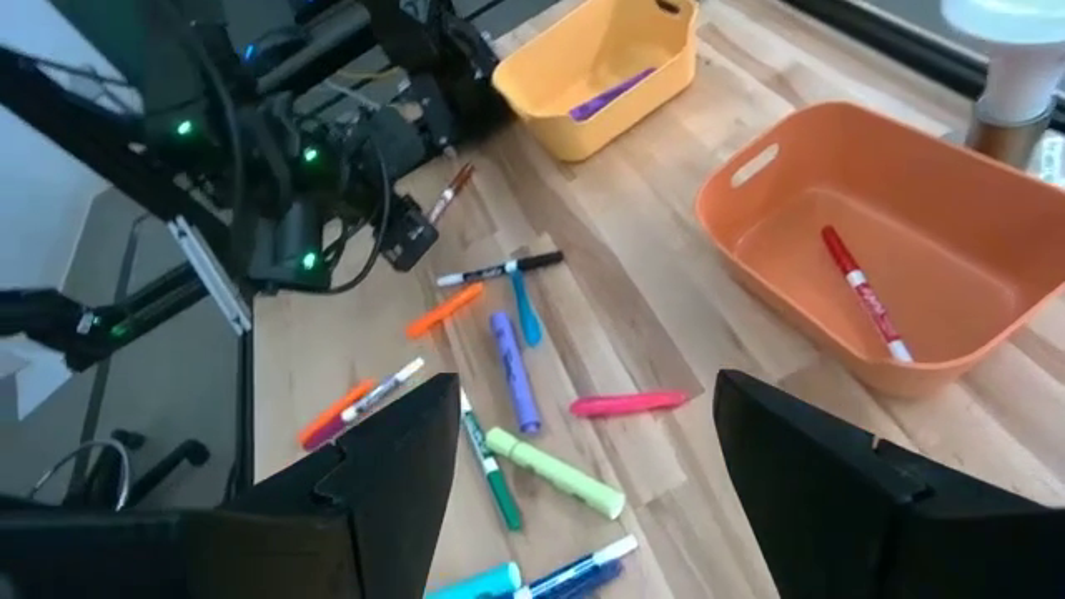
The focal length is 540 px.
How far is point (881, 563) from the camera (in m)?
0.062
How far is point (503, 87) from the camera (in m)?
0.593
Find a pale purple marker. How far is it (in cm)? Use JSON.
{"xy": [526, 413], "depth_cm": 42.4}
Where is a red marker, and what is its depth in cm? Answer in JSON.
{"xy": [844, 260], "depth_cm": 40.1}
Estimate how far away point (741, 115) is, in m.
0.535
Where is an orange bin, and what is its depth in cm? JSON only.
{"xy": [949, 223], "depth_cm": 37.0}
